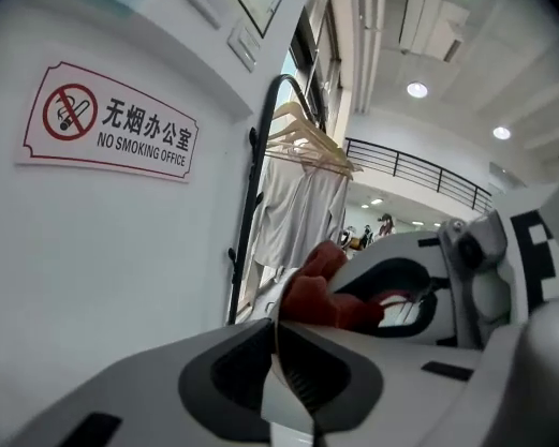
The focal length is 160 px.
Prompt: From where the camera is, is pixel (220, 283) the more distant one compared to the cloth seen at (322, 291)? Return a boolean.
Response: True

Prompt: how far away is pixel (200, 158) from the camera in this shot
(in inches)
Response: 11.0 inches

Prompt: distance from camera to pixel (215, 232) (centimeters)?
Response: 35.4 centimeters

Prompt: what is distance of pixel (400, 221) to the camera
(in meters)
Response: 5.528 meters

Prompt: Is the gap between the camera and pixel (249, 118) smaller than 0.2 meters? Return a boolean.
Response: False

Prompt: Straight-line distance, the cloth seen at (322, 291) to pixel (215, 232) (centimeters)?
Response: 30.8 centimeters

